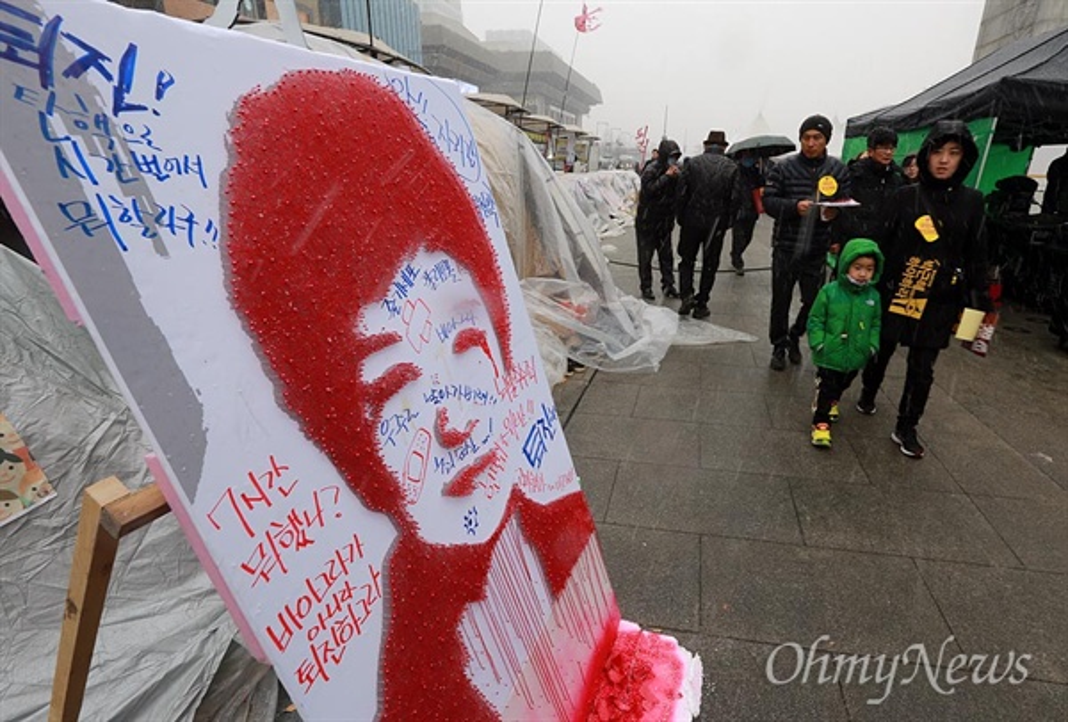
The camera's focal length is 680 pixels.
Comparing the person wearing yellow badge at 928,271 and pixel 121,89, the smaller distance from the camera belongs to pixel 121,89.
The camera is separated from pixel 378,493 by 122 cm.
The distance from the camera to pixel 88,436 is 168 cm.
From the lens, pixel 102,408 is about 172 cm away.
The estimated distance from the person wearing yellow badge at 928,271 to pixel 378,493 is 255 cm.
